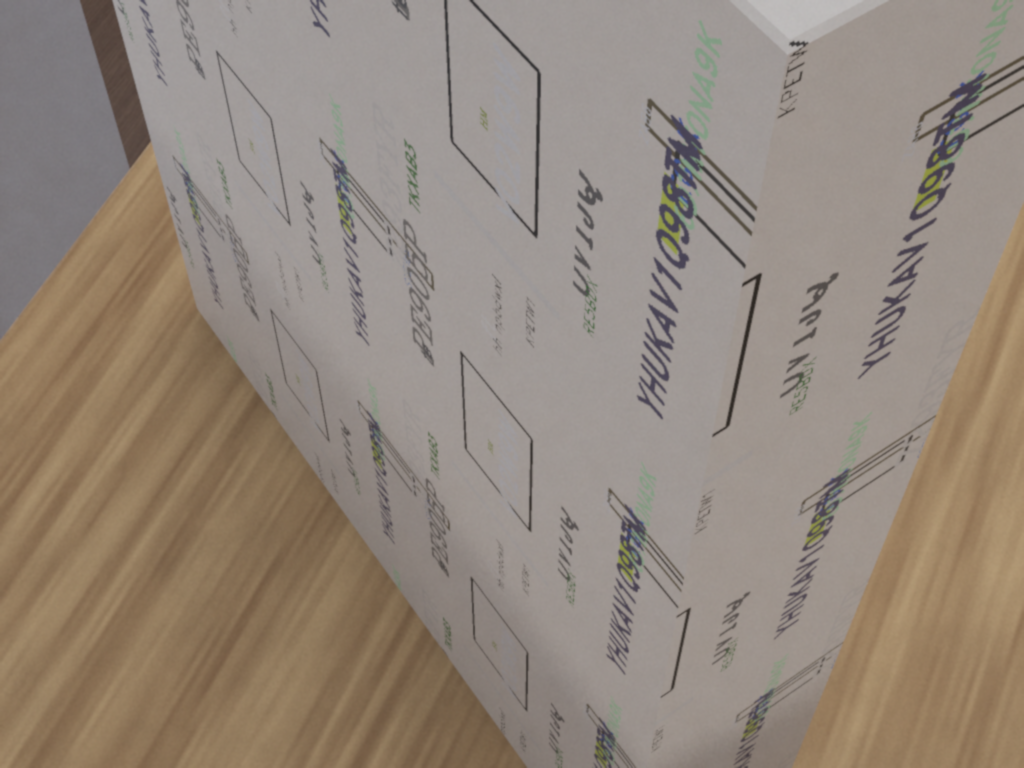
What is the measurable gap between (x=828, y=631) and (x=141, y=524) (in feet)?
0.657

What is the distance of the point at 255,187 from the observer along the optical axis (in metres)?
0.347

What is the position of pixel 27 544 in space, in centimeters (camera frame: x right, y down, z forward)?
(-12.8, 4.2, 43.4)

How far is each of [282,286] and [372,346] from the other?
5.0 centimetres

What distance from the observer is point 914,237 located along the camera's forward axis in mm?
202

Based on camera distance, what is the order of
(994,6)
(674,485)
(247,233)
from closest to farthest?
(994,6), (674,485), (247,233)

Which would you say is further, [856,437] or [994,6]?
[856,437]

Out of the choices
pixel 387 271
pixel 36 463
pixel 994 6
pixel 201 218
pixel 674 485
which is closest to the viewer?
pixel 994 6

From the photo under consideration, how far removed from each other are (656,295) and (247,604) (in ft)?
0.813

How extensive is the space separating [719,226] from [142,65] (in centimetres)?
23.6

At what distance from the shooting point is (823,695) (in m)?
0.411

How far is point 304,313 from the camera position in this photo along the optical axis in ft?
1.199

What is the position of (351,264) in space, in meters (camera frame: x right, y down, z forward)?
(-0.031, -0.023, 0.313)

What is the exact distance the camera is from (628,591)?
0.880 feet

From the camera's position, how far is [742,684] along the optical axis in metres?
0.308

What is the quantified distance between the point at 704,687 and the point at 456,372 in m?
0.072

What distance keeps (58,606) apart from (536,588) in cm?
16.5

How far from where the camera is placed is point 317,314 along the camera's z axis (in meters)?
0.356

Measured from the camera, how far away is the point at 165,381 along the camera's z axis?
463 millimetres

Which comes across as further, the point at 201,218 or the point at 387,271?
the point at 201,218

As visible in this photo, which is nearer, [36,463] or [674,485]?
[674,485]

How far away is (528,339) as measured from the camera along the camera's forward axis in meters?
0.250

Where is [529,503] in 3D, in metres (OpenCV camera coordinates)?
(0.003, 0.021, 0.291)
